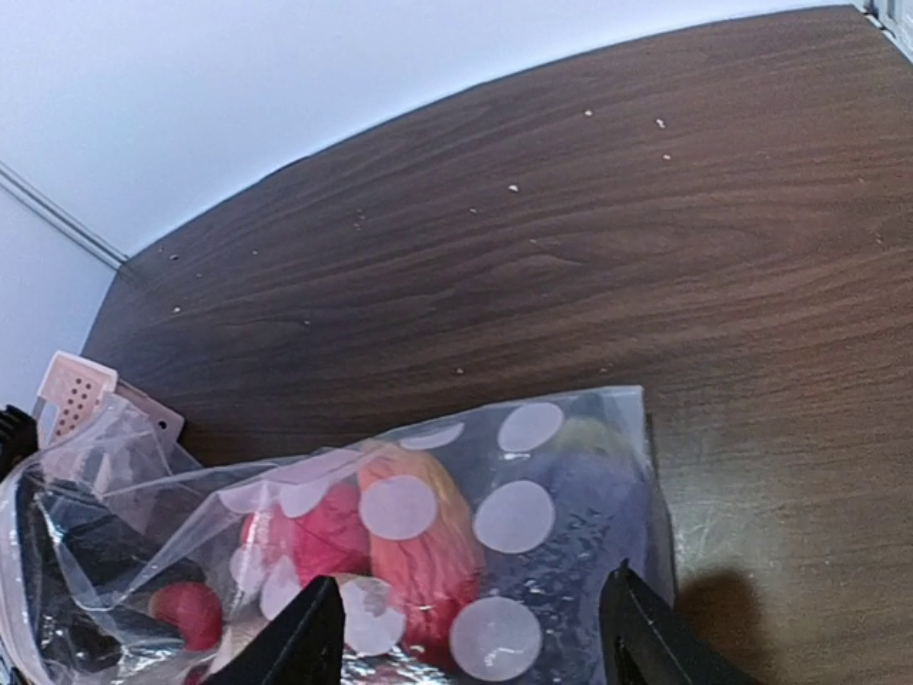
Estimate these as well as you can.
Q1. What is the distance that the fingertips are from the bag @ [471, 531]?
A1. That's about 6.5 cm.

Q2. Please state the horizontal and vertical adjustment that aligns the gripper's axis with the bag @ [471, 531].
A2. Move 0.1 cm to the right and 3.6 cm down.

